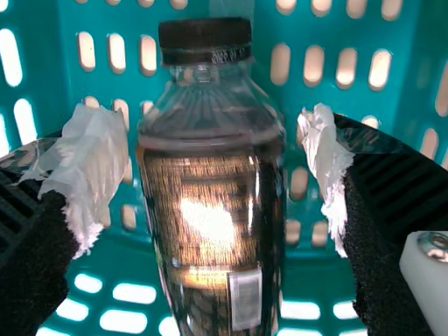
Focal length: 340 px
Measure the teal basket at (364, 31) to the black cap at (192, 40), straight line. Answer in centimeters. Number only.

9.9

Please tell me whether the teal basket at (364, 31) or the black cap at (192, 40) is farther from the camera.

teal basket

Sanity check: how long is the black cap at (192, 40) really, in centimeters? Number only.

3.7

